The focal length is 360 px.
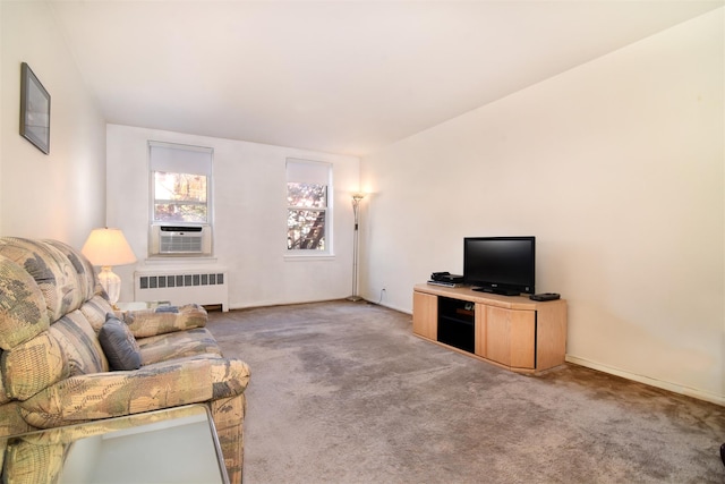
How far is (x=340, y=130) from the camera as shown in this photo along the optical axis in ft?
15.9

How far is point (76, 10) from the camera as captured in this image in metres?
2.35

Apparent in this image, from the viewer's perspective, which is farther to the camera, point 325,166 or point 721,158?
point 325,166

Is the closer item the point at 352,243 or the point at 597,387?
the point at 597,387

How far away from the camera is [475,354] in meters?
3.21

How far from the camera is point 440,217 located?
454cm

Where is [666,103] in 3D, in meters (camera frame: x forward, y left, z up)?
(2.55, -2.15, 0.98)

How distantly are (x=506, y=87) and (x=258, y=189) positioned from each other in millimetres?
3684

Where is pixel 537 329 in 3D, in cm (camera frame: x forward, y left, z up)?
(287, -139, -69)

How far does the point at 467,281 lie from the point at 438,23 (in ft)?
7.62

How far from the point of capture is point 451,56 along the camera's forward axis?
2861 millimetres

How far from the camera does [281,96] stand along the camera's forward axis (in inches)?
146

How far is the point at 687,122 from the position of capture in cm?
246

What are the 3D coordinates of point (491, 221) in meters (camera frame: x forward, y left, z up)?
(3.85, -1.37, 0.22)

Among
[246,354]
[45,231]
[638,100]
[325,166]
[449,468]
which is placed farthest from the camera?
[325,166]

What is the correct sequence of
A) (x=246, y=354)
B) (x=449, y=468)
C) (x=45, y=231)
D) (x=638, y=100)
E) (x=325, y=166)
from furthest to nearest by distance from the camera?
1. (x=325, y=166)
2. (x=246, y=354)
3. (x=638, y=100)
4. (x=45, y=231)
5. (x=449, y=468)

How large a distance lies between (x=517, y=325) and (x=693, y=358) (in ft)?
3.59

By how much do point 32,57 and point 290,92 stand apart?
198 cm

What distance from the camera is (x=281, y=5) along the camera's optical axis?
2264 mm

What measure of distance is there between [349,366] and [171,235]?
131 inches

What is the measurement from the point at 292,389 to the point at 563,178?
9.30 ft

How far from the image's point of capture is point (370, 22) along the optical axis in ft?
7.96

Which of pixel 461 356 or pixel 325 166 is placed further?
pixel 325 166
